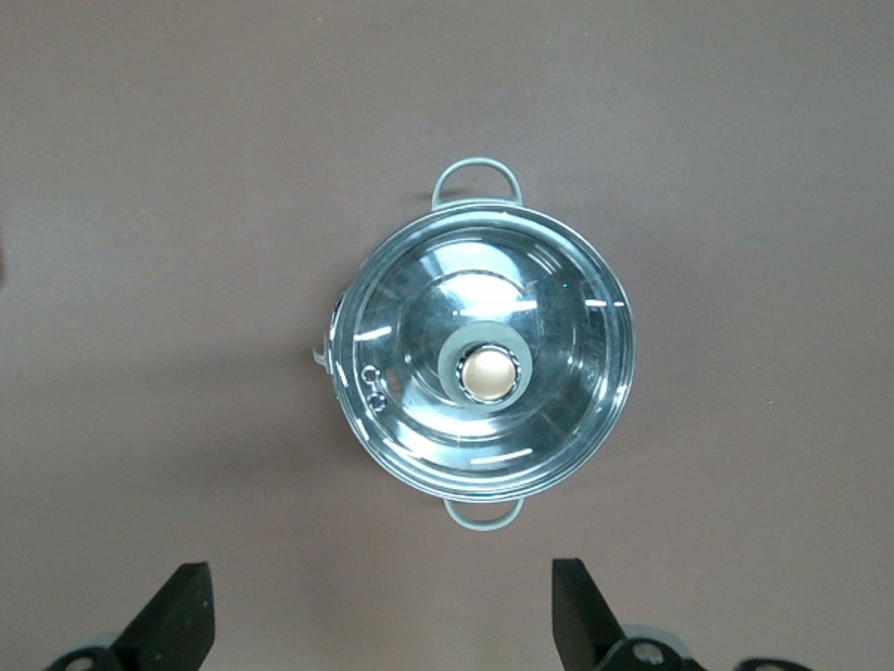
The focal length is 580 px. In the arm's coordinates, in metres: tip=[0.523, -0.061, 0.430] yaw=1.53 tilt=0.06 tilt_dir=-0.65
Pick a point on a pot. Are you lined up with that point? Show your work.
Pot: pixel (479, 370)
Going straight down, the gripper lands at: (420, 355)
Offset right in the picture ≈ 0.046 m
Offset up in the picture ≈ 0.011 m, after correcting for the viewing angle (in raw pixels, the point is below the landing spot)
Picture right, in the arm's axes = (cos(yaw), sin(yaw)) = (cos(1.53), sin(1.53)) = (0.041, 0.999)
Picture up, in the arm's axes = (-sin(yaw), cos(yaw)) = (-0.999, 0.041)
Move = offset right × picture right + offset up × picture up = 0.046 × (0.041, 0.999) + 0.011 × (-0.999, 0.041) = (-0.009, 0.046) m
New position = tip + move = (0.523, -0.061) + (-0.009, 0.046) = (0.514, -0.015) m
Distance to move = √((-0.009)² + 0.046²) = 0.047 m
Lined up (within 0.02 m)? 0.047 ≥ 0.02, so no
